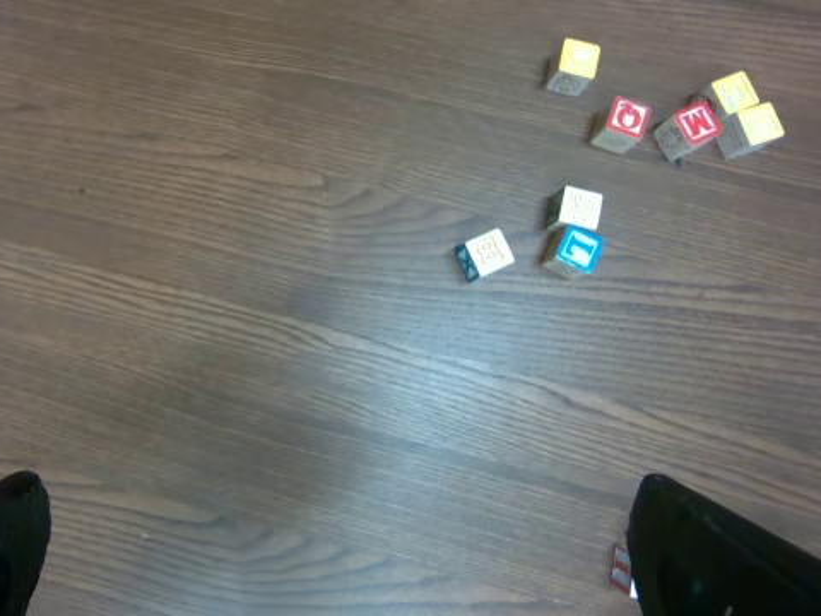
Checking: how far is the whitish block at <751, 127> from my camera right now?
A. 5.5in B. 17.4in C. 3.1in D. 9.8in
B. 17.4in
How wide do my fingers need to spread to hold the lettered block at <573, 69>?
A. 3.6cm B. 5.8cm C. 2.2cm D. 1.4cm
A. 3.6cm
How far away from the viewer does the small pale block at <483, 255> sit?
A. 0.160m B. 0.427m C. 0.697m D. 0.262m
B. 0.427m
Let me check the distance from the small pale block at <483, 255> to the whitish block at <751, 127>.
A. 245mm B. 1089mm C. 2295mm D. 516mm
A. 245mm
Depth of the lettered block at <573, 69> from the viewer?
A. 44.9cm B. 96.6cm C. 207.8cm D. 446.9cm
A. 44.9cm
